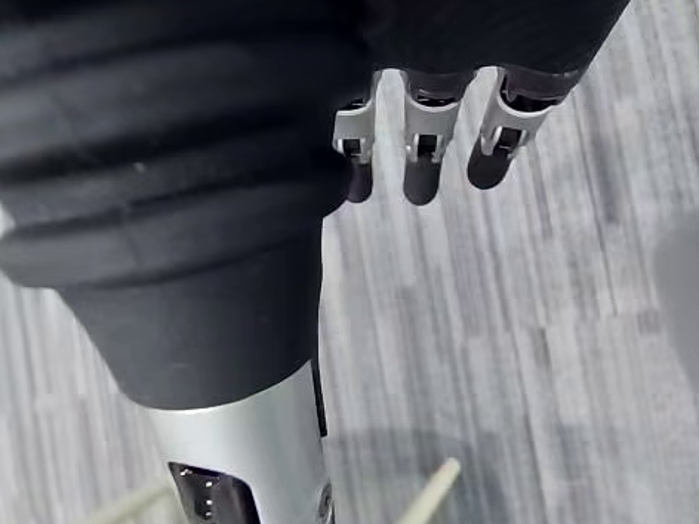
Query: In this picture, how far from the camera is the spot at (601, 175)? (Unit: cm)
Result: That's 54.1 cm.
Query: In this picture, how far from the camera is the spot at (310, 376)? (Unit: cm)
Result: That's 7.5 cm.
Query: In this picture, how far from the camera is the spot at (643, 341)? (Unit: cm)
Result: That's 51.2 cm.
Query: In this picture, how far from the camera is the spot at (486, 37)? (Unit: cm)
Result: That's 8.2 cm.
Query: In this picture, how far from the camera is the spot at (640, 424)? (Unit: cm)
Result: That's 50.9 cm.
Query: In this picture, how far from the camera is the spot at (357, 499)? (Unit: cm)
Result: That's 65.5 cm.
